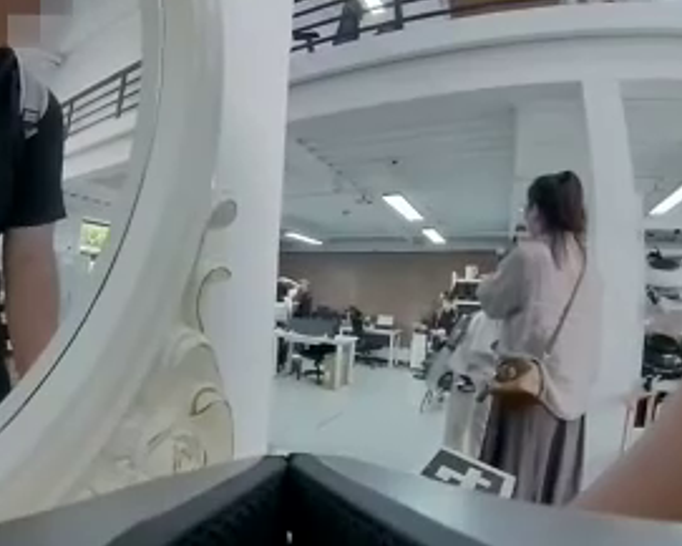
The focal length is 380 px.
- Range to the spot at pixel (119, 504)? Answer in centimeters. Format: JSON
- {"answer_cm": 6.8}
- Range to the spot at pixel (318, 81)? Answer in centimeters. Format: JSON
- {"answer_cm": 271.0}
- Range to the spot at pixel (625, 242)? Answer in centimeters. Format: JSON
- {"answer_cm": 183.8}
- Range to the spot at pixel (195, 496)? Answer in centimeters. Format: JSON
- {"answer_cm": 7.5}
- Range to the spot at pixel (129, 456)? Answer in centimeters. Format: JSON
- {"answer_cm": 23.1}
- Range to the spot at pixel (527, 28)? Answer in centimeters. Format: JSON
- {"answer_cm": 203.6}
